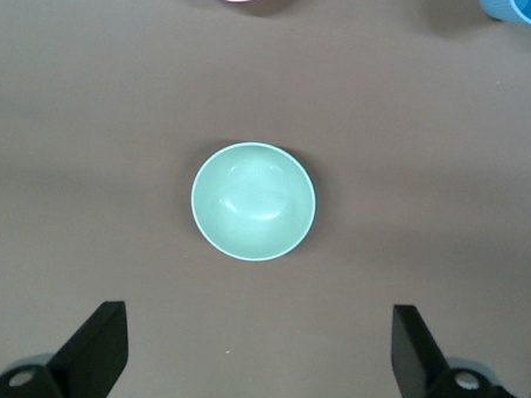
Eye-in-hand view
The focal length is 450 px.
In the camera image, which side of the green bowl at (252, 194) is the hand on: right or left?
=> right
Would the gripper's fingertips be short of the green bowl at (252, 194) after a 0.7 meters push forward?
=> no
